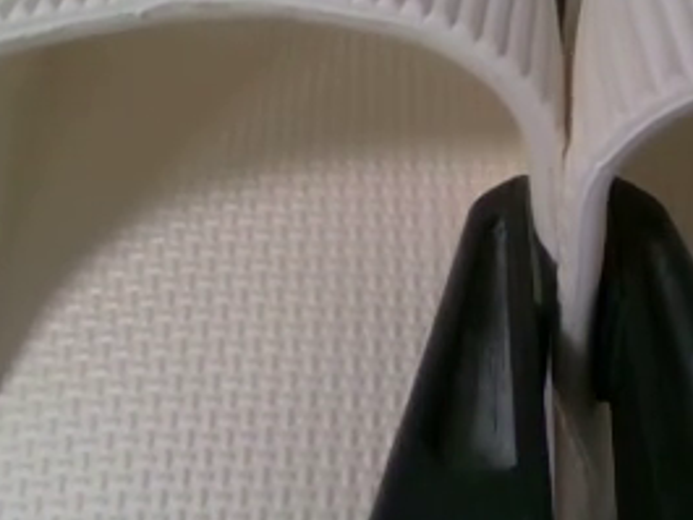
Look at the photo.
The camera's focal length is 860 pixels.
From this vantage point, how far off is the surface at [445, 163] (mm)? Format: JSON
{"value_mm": 215}
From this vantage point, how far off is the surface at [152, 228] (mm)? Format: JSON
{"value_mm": 231}
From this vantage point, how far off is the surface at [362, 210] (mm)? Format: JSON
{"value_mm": 221}
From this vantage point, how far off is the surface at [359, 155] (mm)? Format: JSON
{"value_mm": 226}
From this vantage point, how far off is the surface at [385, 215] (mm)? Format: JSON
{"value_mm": 219}
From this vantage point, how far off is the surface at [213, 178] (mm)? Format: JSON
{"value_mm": 234}
